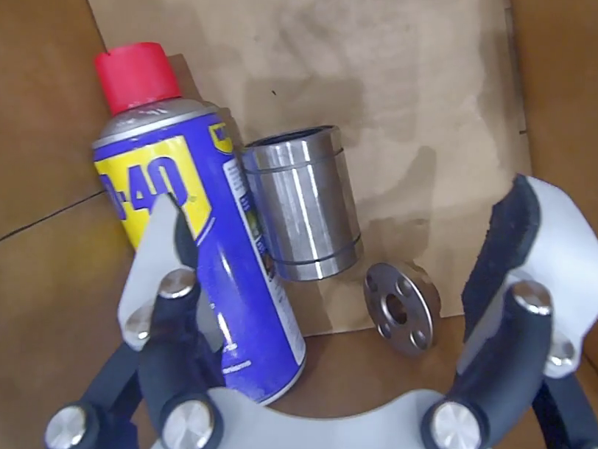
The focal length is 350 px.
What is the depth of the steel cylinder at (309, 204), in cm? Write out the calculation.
Real size ≈ 4.6 cm
Endpoints: (258, 215), (352, 196)
Size in pixels = sqrt((352 - 258)^2 + (215 - 196)^2) = 96 px
Depth = focal length * real size / size in pixels = 350 * 4.6 / 96 = 16.8 cm
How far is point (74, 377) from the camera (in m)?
0.137
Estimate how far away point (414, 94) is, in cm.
18.9
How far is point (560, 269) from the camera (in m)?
0.078
